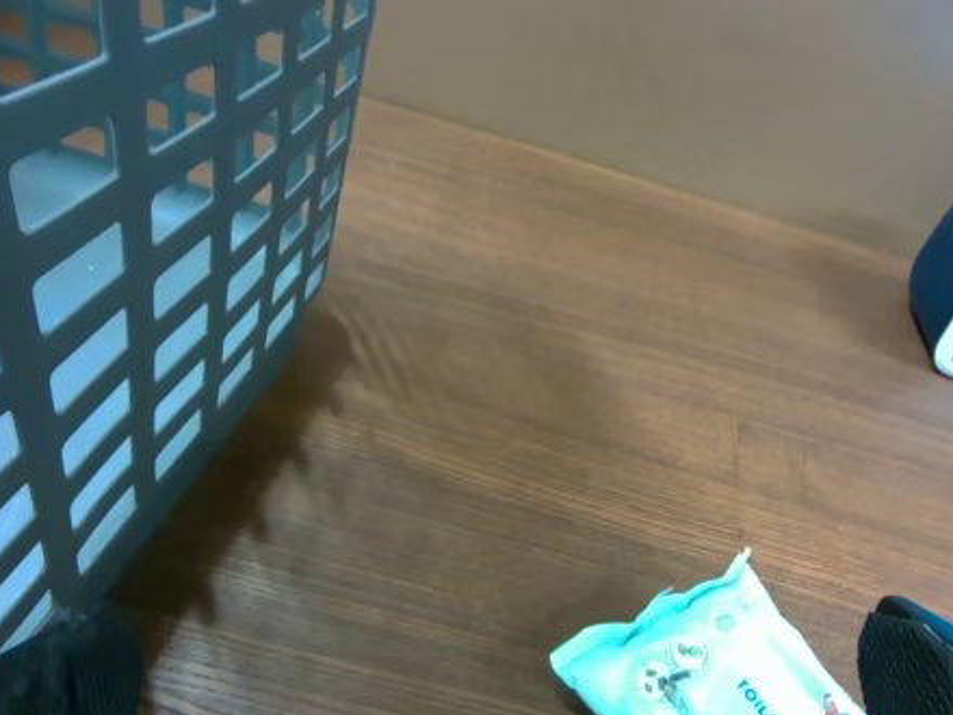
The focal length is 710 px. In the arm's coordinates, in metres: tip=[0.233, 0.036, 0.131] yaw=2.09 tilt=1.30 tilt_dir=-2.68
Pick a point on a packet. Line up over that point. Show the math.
Packet: at (702, 681)
Spot straight below the gripper: below the picture
Error right in the picture ≈ 0.088 m
Error up in the picture ≈ 0.055 m
Picture right, in the arm's axes = (cos(yaw), sin(yaw)) = (cos(2.09), sin(2.09)) = (-0.496, 0.868)
Picture up, in the arm's axes = (-sin(yaw), cos(yaw)) = (-0.868, -0.496)
Move = error right × picture right + error up × picture up = 0.088 × (-0.496, 0.868) + 0.055 × (-0.868, -0.496) = (-0.091, 0.049) m
Target = tip + move = (0.233, 0.036) + (-0.091, 0.049) = (0.142, 0.085) m
Length of the move = √((-0.091)² + 0.049²) = 0.103 m
Lined up already (within 0.02 m)? 0.103 ≥ 0.02, so no
